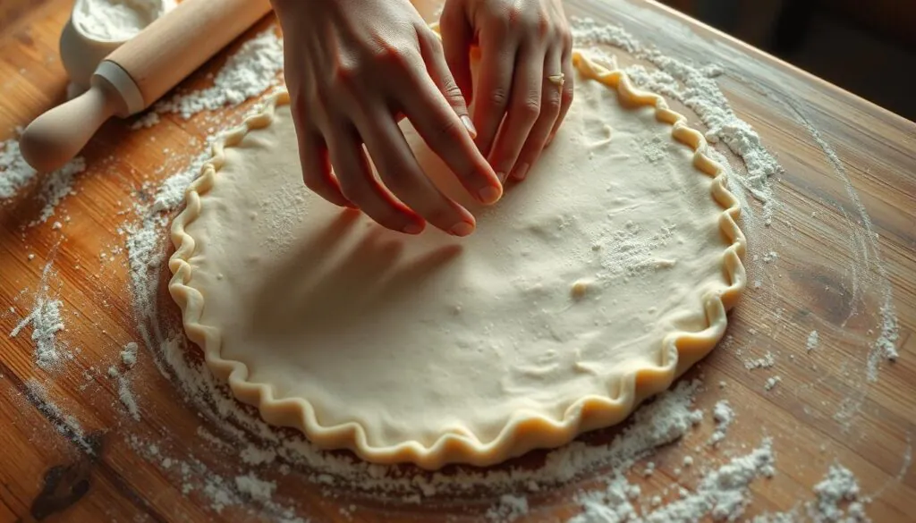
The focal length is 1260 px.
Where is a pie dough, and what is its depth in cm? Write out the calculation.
Pixel: (471, 299)
Edges: (183, 318), (742, 254)
Apparent size = √((742 - 183)² + (318 - 254)²) = 563 px
Actual size ≈ 31.0 cm
Depth = focal length · actual size / apparent size = 1260 · 31.0 / 563 = 69.4 cm
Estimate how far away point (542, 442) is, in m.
0.644
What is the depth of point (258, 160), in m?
0.774
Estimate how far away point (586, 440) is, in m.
0.655
